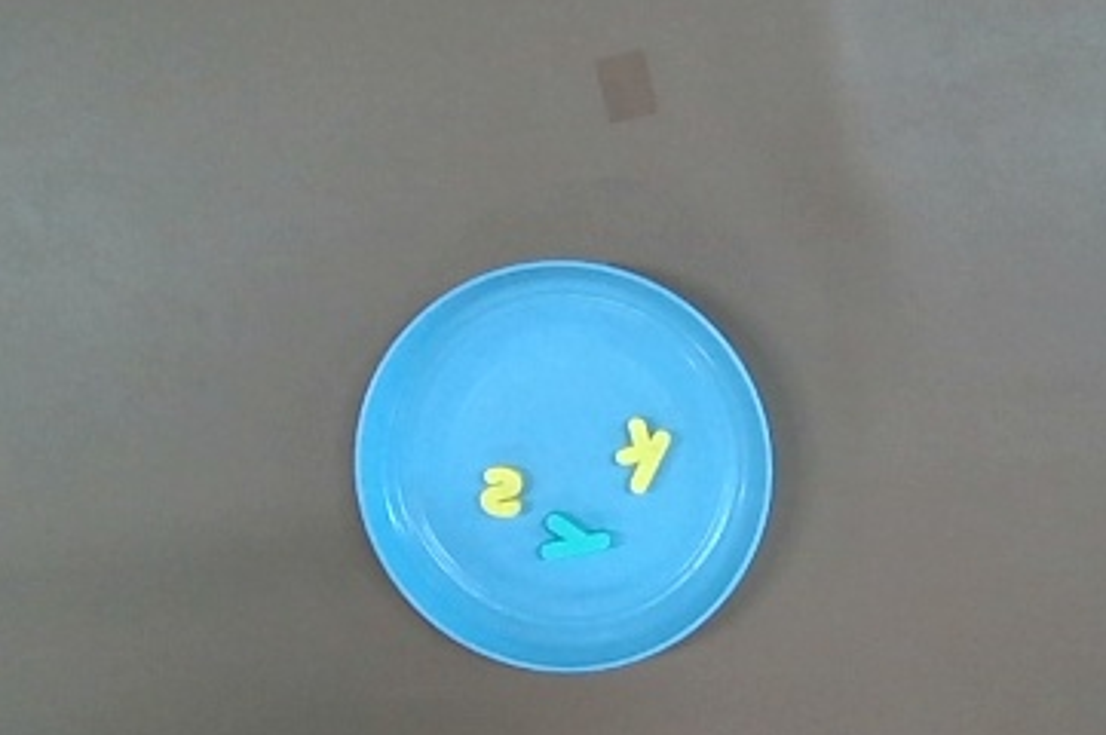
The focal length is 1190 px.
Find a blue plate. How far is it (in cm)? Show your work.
Location: (565, 442)
Edges: (356, 465), (770, 465)
Size in the image = 770 - 356 = 414 px
Real size ~ 19.6 cm
Depth = focal length * real size / size in the image = 1190 * 19.6 / 414 = 56.3 cm
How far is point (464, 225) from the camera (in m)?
0.566
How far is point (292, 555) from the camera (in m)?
0.594
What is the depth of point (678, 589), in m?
0.581
